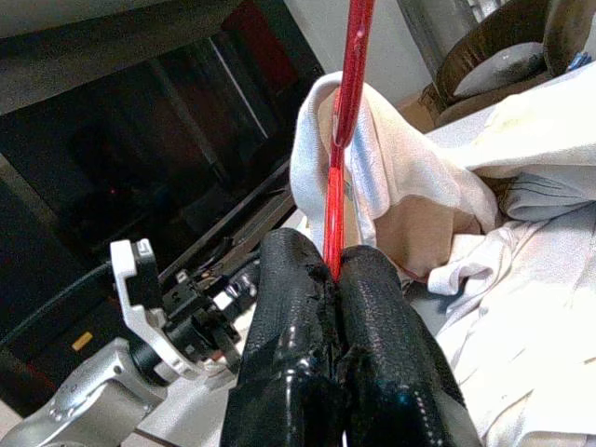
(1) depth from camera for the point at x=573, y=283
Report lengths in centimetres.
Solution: The camera is 23.1 cm from the point at x=573, y=283.
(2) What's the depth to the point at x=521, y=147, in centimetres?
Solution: Depth: 26.2 cm.
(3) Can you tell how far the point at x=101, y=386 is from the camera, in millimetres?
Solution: It's about 269 mm away.
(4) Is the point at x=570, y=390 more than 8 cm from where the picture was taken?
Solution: yes
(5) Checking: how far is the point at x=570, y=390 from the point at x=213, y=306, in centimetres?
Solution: About 23.6 cm.
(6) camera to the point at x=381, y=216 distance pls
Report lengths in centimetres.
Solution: Estimated at 27.5 cm.
